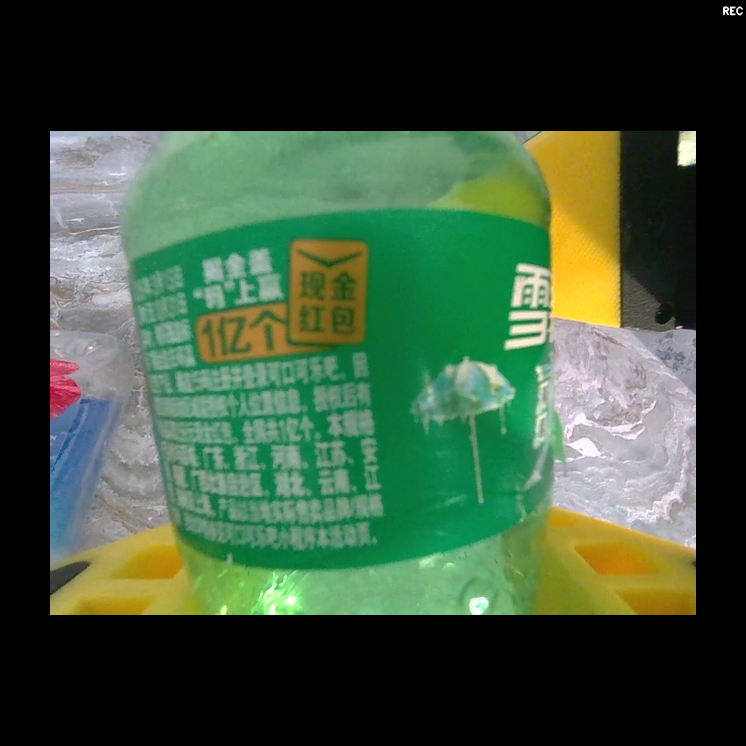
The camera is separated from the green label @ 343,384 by 4.7 centimetres.
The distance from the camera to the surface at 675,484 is 39.3 centimetres.
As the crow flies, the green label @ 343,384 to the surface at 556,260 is 8.4 centimetres.
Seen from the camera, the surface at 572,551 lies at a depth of 6.5 centimetres.
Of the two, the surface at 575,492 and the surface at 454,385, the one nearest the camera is the surface at 454,385.
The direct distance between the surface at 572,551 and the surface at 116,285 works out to 34.0 centimetres.
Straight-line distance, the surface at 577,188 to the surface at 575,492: 31.2 centimetres.
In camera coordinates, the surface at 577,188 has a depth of 9.9 centimetres.
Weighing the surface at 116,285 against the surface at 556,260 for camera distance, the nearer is the surface at 556,260.
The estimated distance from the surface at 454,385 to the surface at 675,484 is 46.1 centimetres.
